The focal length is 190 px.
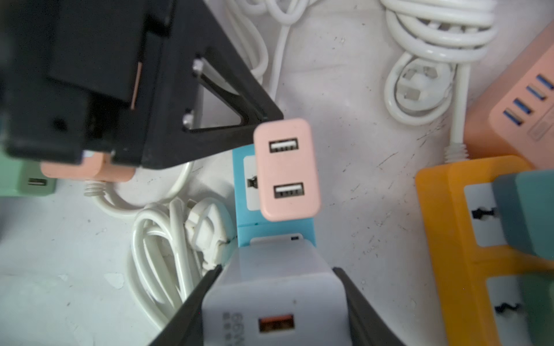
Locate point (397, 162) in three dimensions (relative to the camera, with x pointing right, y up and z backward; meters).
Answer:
(0.098, 0.005, -0.154)

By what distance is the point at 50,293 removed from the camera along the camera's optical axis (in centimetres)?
15.8

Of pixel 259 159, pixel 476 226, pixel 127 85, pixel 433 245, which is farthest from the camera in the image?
pixel 433 245

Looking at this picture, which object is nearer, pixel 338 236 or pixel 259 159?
pixel 259 159

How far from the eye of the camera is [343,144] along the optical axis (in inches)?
6.23

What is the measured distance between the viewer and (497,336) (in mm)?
107

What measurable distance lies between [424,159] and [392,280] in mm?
90

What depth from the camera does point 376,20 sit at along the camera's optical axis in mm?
170

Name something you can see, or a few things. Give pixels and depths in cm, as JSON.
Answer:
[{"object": "blue strip", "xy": [275, 229], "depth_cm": 11.7}, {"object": "pink charger", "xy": [286, 168], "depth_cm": 8.7}, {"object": "white charger", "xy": [275, 287], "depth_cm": 6.7}]

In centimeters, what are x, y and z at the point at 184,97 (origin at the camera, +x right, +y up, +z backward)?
(-3.6, 2.7, -7.9)

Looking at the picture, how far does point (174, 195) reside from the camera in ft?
0.521

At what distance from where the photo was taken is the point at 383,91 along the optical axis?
16.1 cm

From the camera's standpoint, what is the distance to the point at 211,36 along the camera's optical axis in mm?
83

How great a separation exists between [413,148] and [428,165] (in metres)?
0.017

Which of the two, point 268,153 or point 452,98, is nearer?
point 268,153

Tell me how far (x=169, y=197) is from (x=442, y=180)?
199mm

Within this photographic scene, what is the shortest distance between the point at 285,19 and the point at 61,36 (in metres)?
0.160

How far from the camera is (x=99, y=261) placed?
0.159 metres
